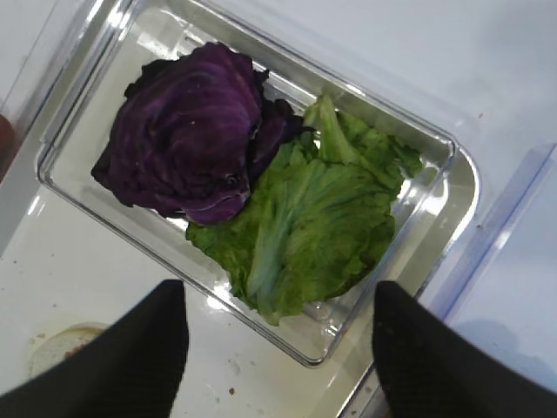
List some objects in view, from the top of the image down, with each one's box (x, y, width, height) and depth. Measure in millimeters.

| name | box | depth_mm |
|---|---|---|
| clear plastic tray | [38, 0, 429, 367] | 285 |
| purple cabbage | [91, 44, 211, 181] | 240 |
| green lettuce leaf | [186, 96, 235, 229] | 234 |
| round beige bread | [30, 323, 76, 55] | 277 |

